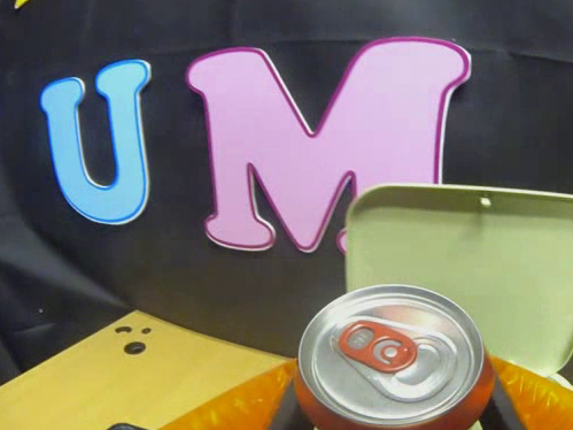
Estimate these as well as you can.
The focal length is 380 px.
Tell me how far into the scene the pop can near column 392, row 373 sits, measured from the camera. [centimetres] That's 9.7 cm.
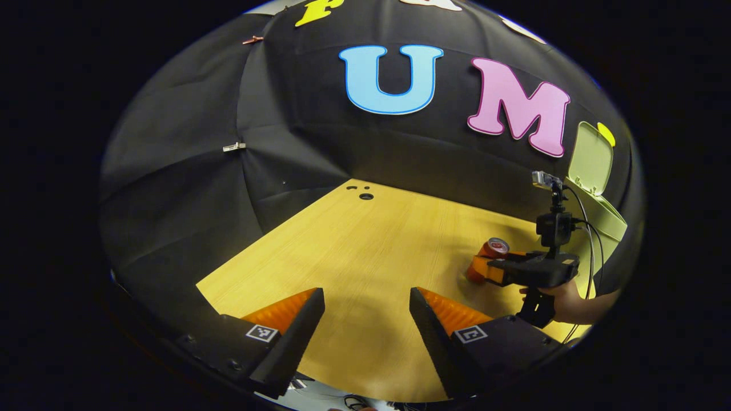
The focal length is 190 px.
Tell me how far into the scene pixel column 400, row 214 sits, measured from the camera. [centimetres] That's 59.0 cm.
